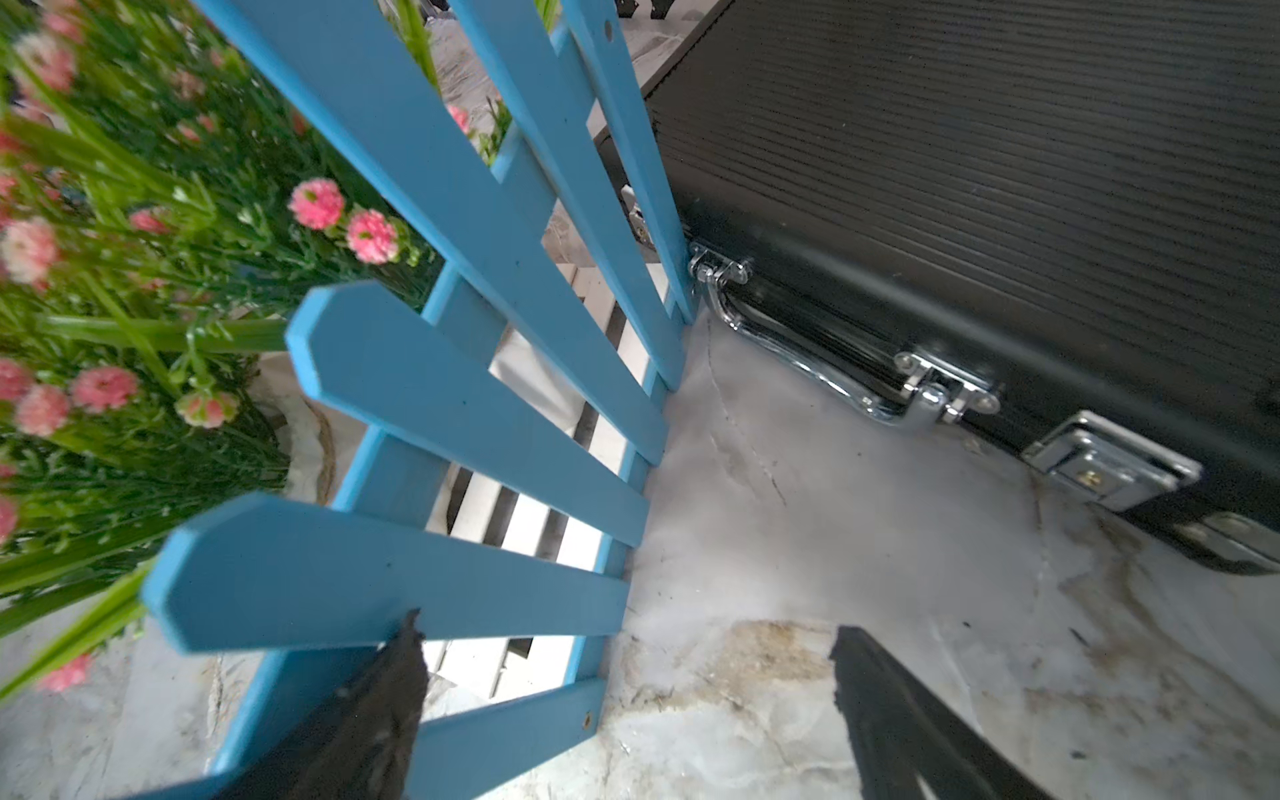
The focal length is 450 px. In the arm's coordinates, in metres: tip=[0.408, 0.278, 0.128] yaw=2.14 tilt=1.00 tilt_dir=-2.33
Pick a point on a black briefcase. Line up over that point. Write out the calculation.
Black briefcase: pixel (975, 190)
Going straight down, the gripper lands at: (721, 653)
Offset right in the image ≈ 0.112 m
Offset up in the image ≈ 0.132 m
Image right, in the arm's axes = (cos(yaw), sin(yaw)) = (cos(2.14), sin(2.14)) = (-0.539, 0.842)
Image up, in the arm's axes = (-sin(yaw), cos(yaw)) = (-0.842, -0.539)
Move = offset right × image right + offset up × image up = 0.112 × (-0.539, 0.842) + 0.132 × (-0.842, -0.539) = (-0.172, 0.023) m
Target = tip + move = (0.408, 0.278) + (-0.172, 0.023) = (0.236, 0.301) m
Length of the move = √((-0.172)² + 0.023²) = 0.174 m
Lined up before the move (within 0.02 m)? 0.174 ≥ 0.02, so no
